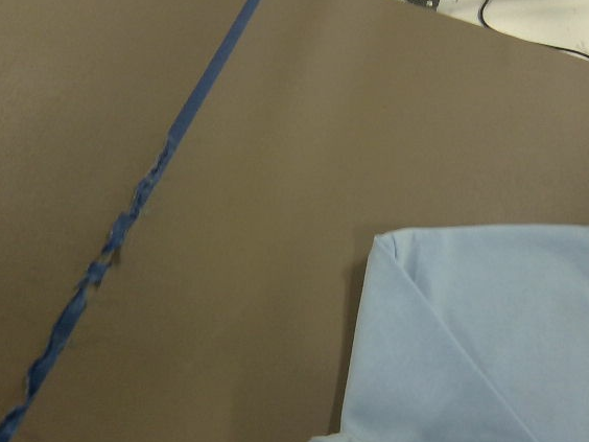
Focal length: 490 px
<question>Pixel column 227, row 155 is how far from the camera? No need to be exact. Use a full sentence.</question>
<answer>The camera sees pixel column 227, row 155 at a depth of 307 mm.</answer>
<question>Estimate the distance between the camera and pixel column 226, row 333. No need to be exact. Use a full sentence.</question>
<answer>Looking through the camera, pixel column 226, row 333 is about 252 mm away.</answer>
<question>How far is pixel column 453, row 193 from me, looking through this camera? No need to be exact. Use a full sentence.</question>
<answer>The depth of pixel column 453, row 193 is 312 mm.</answer>
